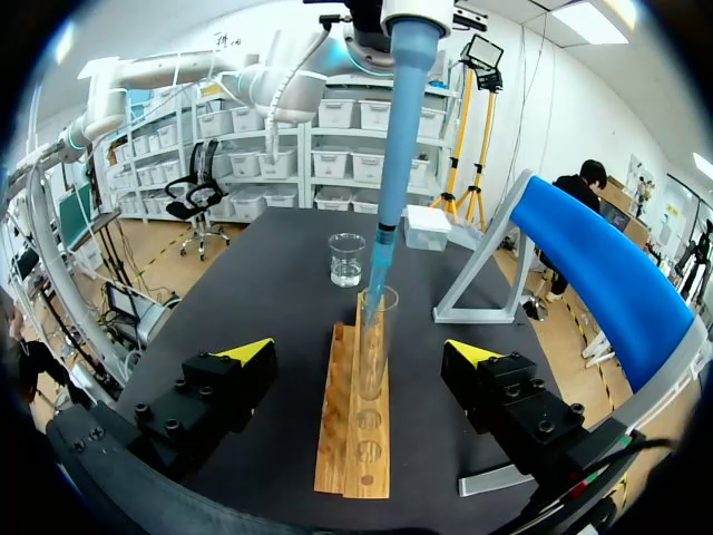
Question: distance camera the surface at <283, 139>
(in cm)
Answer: approximately 192 cm

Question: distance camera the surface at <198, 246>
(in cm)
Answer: approximately 183 cm

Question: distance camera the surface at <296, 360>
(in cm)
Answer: approximately 30 cm

